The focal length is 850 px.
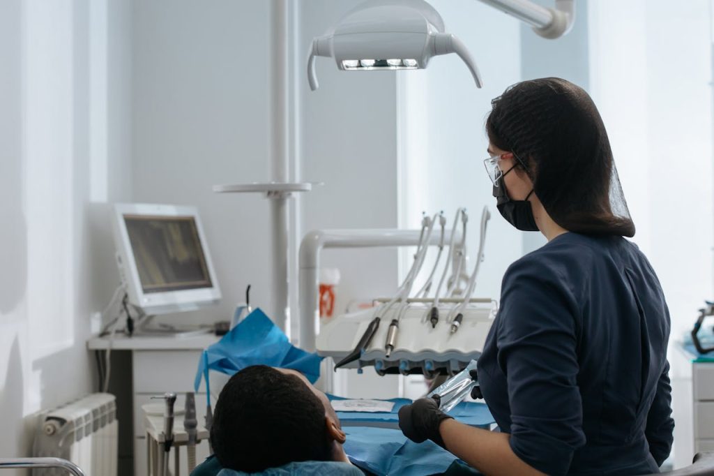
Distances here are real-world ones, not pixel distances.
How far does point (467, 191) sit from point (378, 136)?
0.47 meters

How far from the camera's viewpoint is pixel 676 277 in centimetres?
376

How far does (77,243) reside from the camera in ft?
10.3

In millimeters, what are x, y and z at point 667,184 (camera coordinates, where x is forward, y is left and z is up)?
(3773, -1375, 236)

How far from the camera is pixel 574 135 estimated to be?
46.4 inches

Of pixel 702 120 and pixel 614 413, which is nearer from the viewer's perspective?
pixel 614 413

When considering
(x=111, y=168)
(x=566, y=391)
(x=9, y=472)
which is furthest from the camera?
(x=111, y=168)

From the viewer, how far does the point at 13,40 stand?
265cm

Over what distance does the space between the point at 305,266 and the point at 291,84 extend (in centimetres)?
51

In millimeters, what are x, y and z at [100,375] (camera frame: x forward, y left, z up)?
(3316, 997, -536)

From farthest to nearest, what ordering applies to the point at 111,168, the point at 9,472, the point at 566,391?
1. the point at 111,168
2. the point at 9,472
3. the point at 566,391

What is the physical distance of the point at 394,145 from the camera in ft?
12.2

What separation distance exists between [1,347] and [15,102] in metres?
0.75

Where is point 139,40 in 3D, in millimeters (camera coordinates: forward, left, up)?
(3723, 951, 863)

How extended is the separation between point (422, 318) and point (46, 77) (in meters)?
1.67

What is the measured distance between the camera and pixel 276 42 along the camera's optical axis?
7.26 feet

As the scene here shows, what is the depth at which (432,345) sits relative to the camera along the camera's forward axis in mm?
1867

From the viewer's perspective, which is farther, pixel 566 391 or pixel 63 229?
pixel 63 229

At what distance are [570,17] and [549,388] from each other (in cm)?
118

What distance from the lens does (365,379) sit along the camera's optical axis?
12.0 ft

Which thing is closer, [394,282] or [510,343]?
[510,343]

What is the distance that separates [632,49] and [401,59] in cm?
222

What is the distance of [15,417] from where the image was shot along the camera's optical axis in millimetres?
2654
